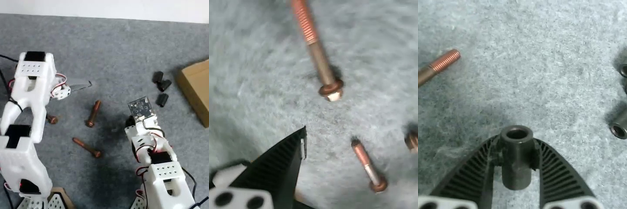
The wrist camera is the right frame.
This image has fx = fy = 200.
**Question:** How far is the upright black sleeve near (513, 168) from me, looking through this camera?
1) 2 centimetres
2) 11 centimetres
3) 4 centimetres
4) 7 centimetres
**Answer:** 2) 11 centimetres

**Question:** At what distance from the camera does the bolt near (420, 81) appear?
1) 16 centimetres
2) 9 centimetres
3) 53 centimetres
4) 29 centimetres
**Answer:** 1) 16 centimetres

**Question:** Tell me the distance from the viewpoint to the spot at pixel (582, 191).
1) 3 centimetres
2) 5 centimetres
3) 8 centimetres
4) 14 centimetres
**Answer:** 3) 8 centimetres

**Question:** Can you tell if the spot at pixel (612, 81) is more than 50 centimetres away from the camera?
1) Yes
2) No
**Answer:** 2) No

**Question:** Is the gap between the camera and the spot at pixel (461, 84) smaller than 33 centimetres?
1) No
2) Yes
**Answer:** 2) Yes

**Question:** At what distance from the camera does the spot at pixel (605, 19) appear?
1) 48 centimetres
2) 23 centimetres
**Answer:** 2) 23 centimetres

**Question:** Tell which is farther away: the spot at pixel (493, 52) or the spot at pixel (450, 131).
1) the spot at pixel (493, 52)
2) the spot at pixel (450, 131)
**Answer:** 1) the spot at pixel (493, 52)

